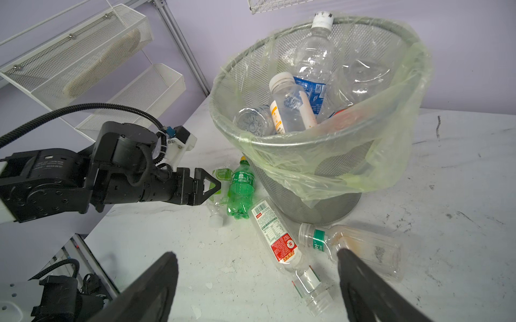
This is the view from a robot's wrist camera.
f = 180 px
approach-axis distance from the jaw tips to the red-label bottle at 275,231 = 0.184 m
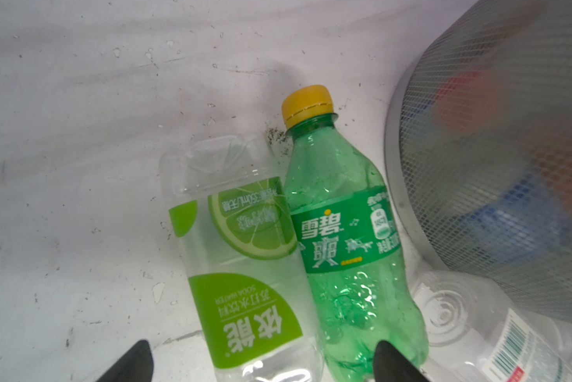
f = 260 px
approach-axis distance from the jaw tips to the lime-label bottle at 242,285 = 0.030 m
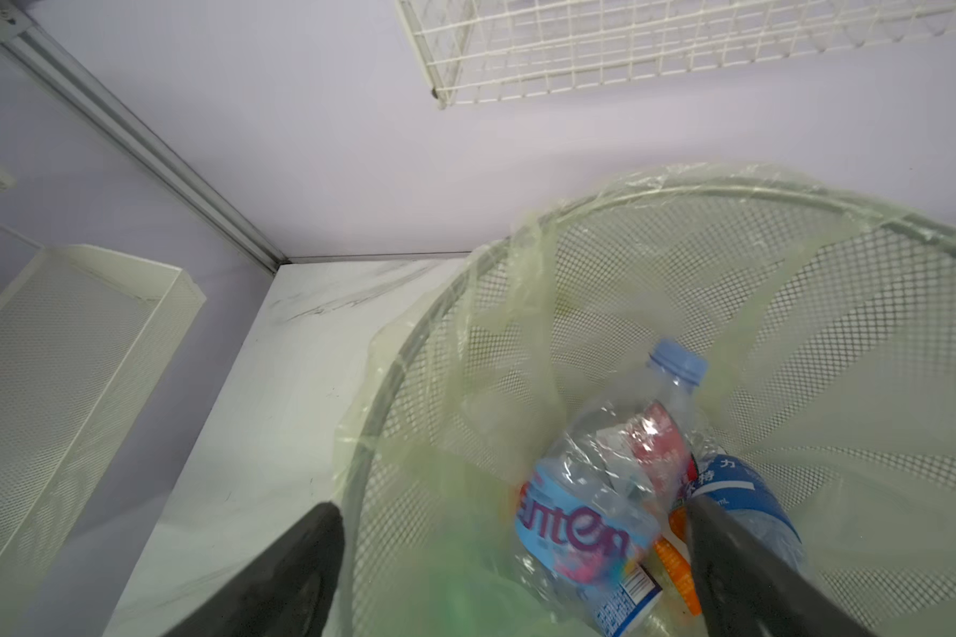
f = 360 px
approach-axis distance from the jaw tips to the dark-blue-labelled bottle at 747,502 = 0.103 m
